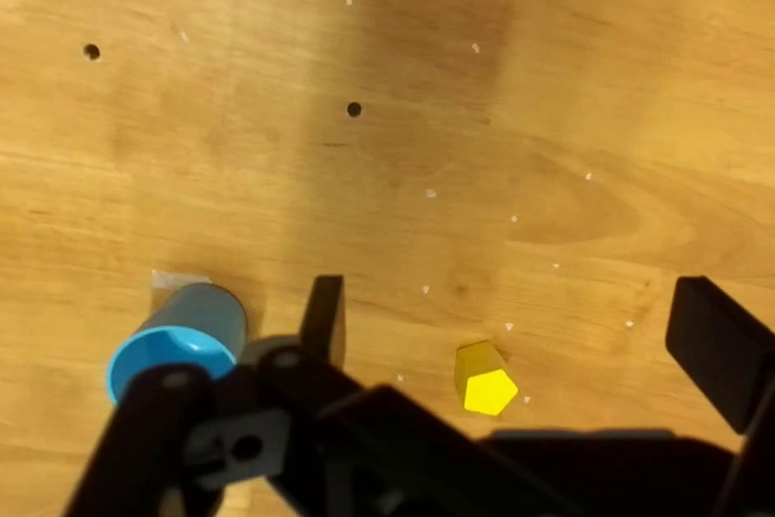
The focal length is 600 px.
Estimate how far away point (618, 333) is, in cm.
47.6
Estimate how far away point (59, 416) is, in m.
0.458
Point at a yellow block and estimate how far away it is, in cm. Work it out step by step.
Pixel: (485, 383)
Endpoints: (466, 345), (498, 415)
Apparent size = sqrt((498 - 466)^2 + (415 - 345)^2) = 77 px
Physical size ≈ 5.8 cm
Distance from the camera = focal length * physical size / apparent size = 600 * 5.8 / 77 = 45.2 cm
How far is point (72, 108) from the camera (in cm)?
38.2
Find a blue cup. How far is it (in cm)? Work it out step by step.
Pixel: (203, 323)
Endpoints: (114, 353), (244, 321)
Apparent size = sqrt((244 - 114)^2 + (353 - 321)^2) = 134 px
Physical size ≈ 8.4 cm
Distance from the camera = focal length * physical size / apparent size = 600 * 8.4 / 134 = 37.6 cm
